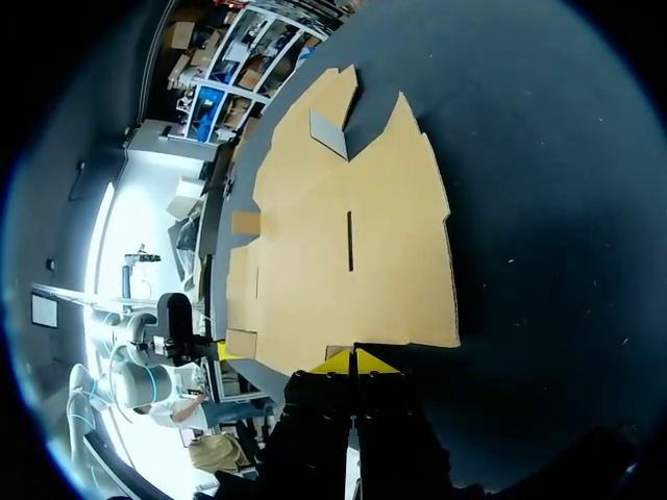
sensor-to-point at <440, 291> distance - 3.1 in
closer one (the point at <345, 165>, the point at <443, 264>) - the point at <443, 264>
the point at <304, 357> to the point at <469, 108> depth separation - 3.4 in
the point at <431, 231> depth from viewpoint - 3.2 in
the point at <241, 245> depth - 15.4 in
Euclidean the point at <431, 231>–the point at <304, 357> - 5.9 in
true distance the point at <440, 291> to the point at <345, 165> - 5.4 in
measured distance the point at <469, 108> to the point at <241, 245> - 16.4 in
